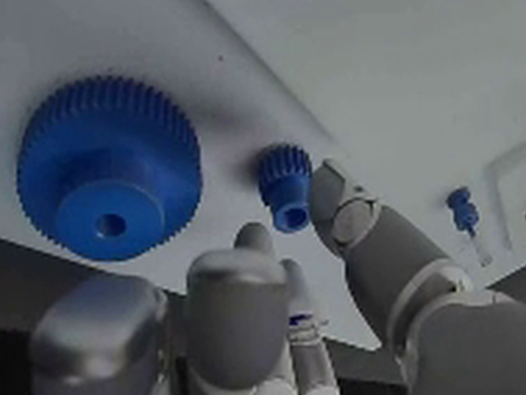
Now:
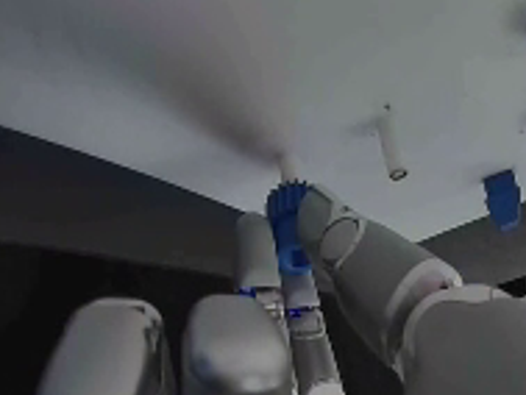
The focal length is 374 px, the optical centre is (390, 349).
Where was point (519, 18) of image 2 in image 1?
[437, 201]
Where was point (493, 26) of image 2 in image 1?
[423, 209]
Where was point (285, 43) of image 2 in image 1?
[311, 242]
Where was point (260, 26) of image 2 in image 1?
[298, 237]
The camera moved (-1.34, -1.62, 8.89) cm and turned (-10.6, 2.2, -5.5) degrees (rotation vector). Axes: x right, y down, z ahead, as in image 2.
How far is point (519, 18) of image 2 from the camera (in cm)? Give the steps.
Same point in image 1: (437, 201)
Lens distortion: too large to triangulate
Estimated depth ≈ 9.4 cm
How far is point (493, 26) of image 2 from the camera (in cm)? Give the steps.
Same point in image 1: (423, 209)
Lens distortion: too large to triangulate
Estimated depth ≈ 9.7 cm
